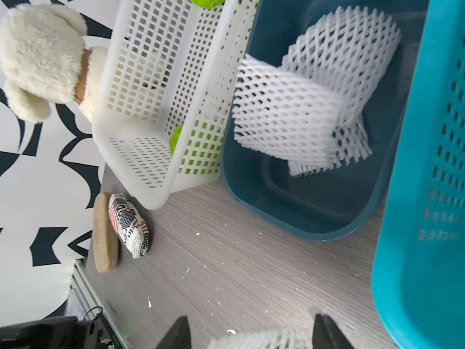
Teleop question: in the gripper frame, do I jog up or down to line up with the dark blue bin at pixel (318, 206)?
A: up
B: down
B
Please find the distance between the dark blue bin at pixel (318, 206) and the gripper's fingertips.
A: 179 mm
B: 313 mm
A
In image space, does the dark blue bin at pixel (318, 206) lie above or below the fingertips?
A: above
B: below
A
